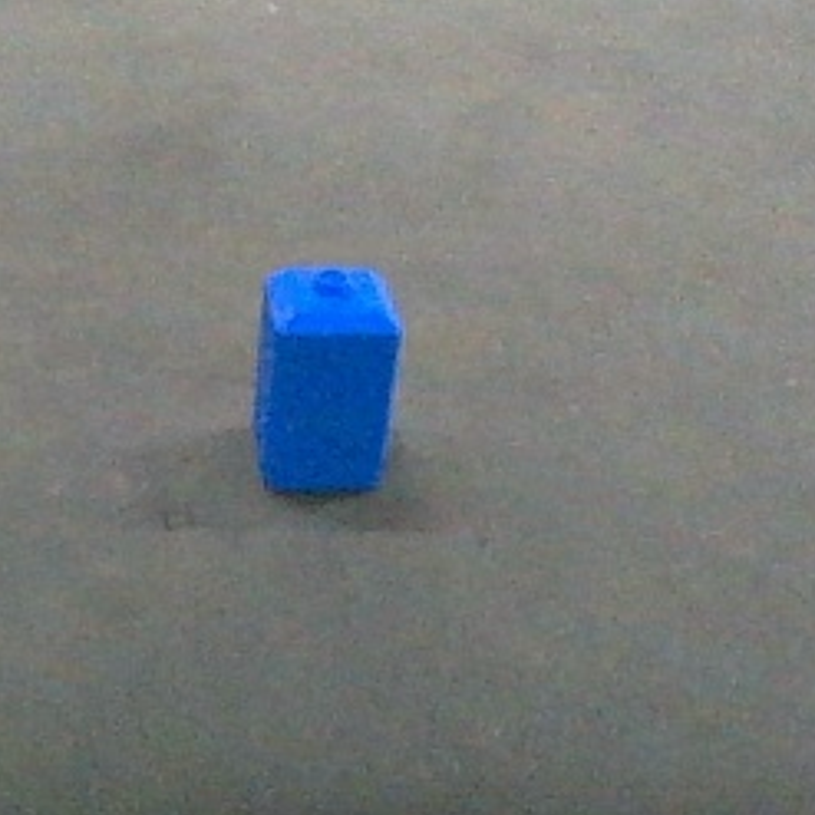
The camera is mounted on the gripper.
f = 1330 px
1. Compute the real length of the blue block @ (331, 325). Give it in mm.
86 millimeters.
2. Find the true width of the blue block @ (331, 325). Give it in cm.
5.0 centimeters.
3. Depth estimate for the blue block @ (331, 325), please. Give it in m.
0.474 meters.
